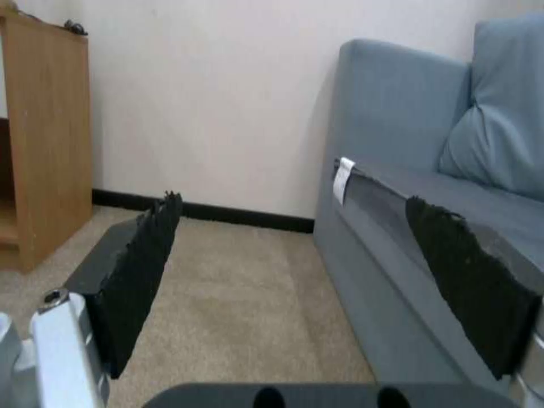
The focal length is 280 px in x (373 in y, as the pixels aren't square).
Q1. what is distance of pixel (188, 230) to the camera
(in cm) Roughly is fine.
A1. 100cm.

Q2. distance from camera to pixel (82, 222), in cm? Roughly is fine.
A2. 89cm.

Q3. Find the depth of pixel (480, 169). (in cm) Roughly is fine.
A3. 82cm.

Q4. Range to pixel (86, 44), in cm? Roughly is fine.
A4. 83cm.

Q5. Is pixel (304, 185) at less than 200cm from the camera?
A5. Yes.

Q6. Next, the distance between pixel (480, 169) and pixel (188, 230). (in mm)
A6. 956mm.

